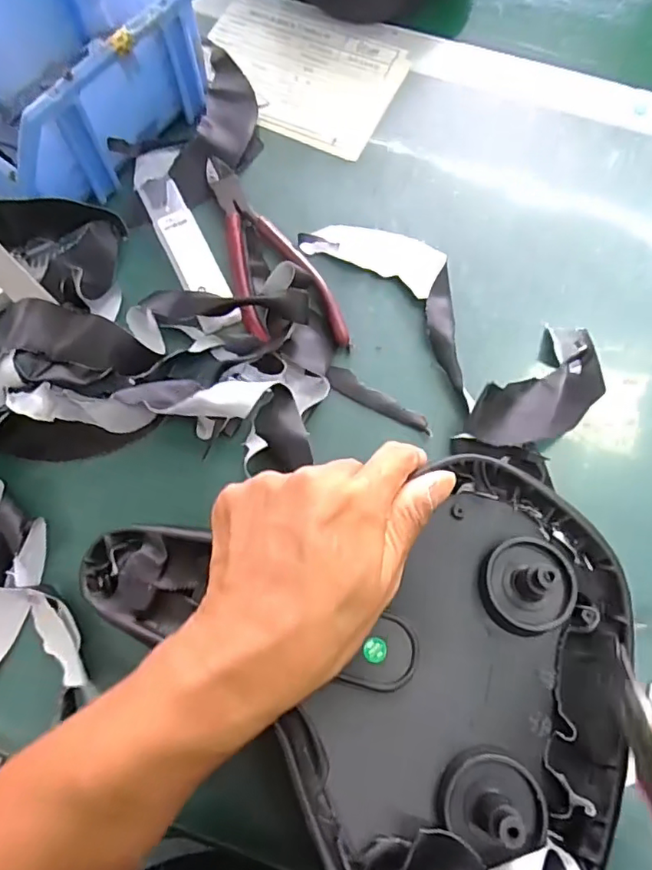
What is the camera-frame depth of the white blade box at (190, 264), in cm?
34.6
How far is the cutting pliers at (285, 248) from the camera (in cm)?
34.9
